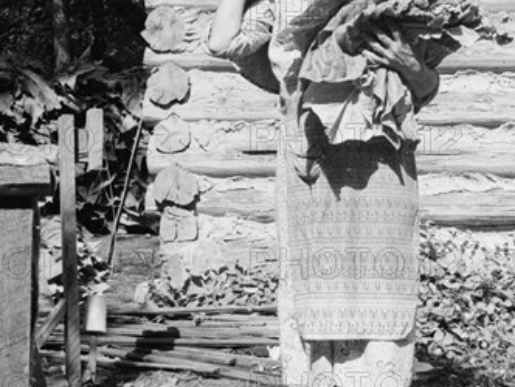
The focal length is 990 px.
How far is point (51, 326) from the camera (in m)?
4.85
